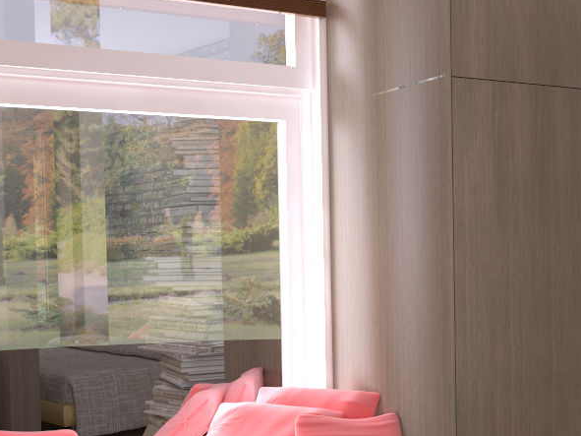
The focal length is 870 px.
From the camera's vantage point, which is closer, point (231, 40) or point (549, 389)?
point (549, 389)

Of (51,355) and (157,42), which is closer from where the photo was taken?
(51,355)

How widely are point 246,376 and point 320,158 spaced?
2.62ft

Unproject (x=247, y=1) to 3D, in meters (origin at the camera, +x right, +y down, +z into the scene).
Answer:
(-0.14, -0.70, 2.89)

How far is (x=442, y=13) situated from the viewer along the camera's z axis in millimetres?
2578

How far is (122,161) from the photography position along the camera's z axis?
2.80m

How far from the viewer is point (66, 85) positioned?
2694mm

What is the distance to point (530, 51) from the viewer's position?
9.01 feet

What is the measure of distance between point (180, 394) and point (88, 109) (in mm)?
973

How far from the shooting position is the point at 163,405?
2.83 m

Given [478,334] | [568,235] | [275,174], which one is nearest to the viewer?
[478,334]

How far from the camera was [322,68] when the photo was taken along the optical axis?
3074 mm

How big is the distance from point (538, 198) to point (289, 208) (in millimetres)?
842

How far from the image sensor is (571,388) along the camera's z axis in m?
2.79

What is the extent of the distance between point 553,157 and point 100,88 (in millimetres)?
1433

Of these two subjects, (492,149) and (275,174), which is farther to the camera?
(275,174)

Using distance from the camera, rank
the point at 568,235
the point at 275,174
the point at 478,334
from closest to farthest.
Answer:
the point at 478,334, the point at 568,235, the point at 275,174

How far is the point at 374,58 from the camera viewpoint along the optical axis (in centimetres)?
285

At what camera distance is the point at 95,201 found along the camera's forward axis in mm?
2747

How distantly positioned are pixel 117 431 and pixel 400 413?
2.97 ft

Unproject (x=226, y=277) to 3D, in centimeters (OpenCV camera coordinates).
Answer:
(-22, 20, 298)

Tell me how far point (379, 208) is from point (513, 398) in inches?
28.2

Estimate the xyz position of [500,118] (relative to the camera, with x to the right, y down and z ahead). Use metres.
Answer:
(0.63, -0.29, 2.67)
